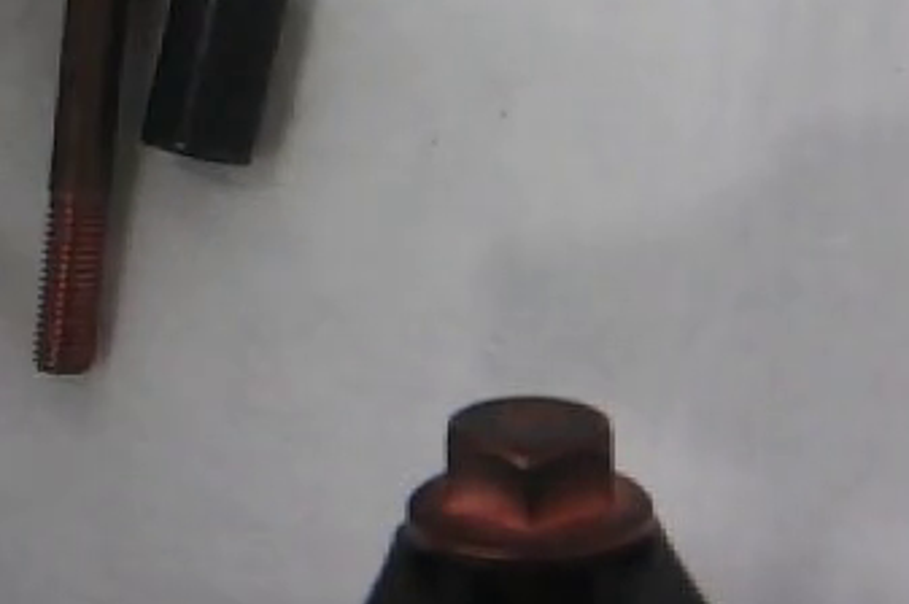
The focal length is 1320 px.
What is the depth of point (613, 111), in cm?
20.8
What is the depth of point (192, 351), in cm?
20.9
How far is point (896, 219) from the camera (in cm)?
20.5
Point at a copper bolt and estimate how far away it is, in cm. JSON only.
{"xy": [532, 481], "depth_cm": 9.5}
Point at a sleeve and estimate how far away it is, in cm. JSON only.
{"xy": [214, 49], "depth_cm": 19.8}
